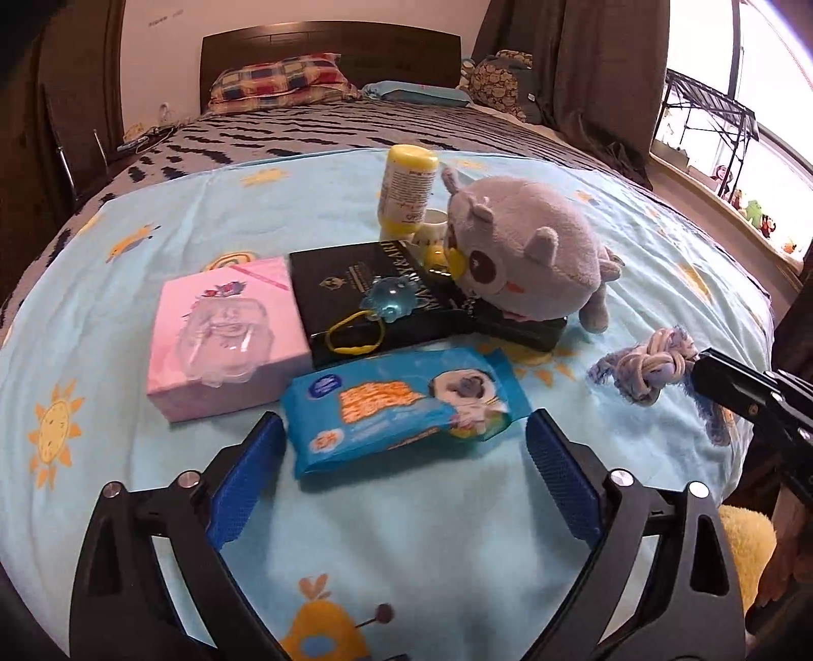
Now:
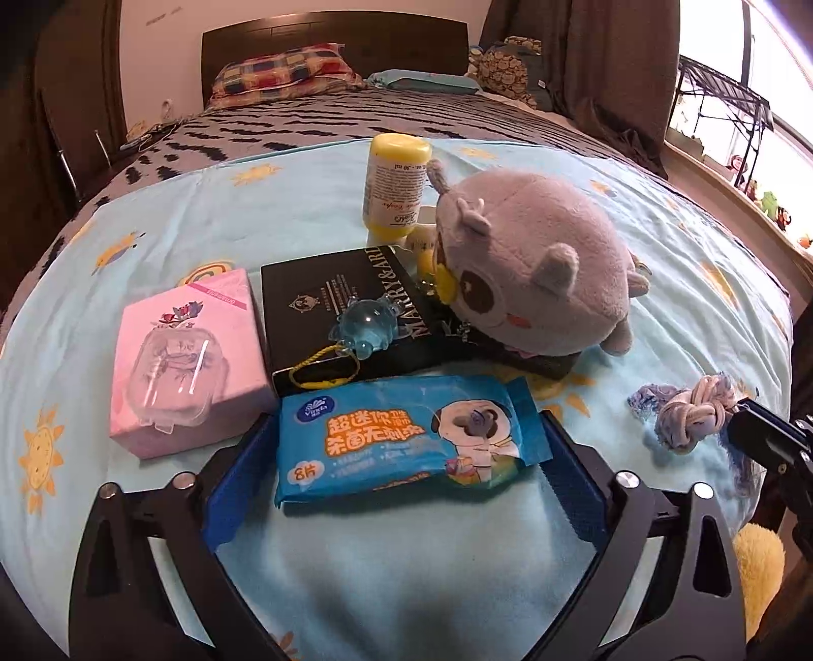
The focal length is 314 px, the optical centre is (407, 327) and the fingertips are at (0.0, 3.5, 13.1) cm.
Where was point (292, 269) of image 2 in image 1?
[317, 257]
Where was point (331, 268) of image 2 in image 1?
[352, 257]
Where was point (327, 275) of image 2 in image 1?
[350, 262]
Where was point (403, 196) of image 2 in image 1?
[414, 197]
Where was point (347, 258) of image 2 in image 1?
[365, 249]
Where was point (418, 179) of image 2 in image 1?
[428, 184]
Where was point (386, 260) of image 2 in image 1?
[399, 251]
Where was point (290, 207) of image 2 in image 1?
[304, 207]
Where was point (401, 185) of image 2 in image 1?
[413, 188]
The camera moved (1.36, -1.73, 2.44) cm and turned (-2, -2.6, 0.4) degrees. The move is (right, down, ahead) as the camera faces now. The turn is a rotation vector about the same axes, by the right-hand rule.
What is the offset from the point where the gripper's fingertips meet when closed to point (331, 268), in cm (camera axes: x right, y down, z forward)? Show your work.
Same point in image 1: (352, 257)
Lens distortion: small
Corrected for the turn = (352, 257) rotated by (2, 2.6, -0.4) degrees = (366, 246)
Parallax in x = 366 - 331 = 35 px
Pixels from centre = 366 - 407 = -41 px
Depth = (focal length * move right - pixels from centre * move ahead) / parallax = (314 * 1.36 - (-41) * 2.44) / 35 = (427.04 - (-100.04)) / 35 = 527.08 / 35 = 15.1 cm
Right of the camera: about -3.8 cm
Down from the camera: about -2.9 cm
From the fingertips = (right, down, depth) - fingertips = (-3.8, -2.9, 15.1) - (0.0, 3.5, 13.1) = (-3.8, -6.4, 2.0) cm
Would closing now pinch that exact spot? no
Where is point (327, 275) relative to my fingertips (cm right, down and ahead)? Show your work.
Same point in image 1: (350, 262)
Lens distortion: small
Corrected for the turn = (350, 262) rotated by (2, 2.6, -0.4) degrees = (364, 251)
Parallax in x = 364 - 327 = 37 px
Pixels from centre = 364 - 407 = -43 px
Depth = (focal length * move right - pixels from centre * move ahead) / parallax = (314 * 1.36 - (-43) * 2.44) / 37 = (427.04 - (-104.92)) / 37 = 531.96 / 37 = 14.4 cm
Right of the camera: about -3.8 cm
Down from the camera: about -2.5 cm
From the fingertips = (right, down, depth) - fingertips = (-3.8, -2.5, 14.4) - (0.0, 3.5, 13.1) = (-3.8, -6.0, 1.3) cm
Would closing now pinch that exact spot? no
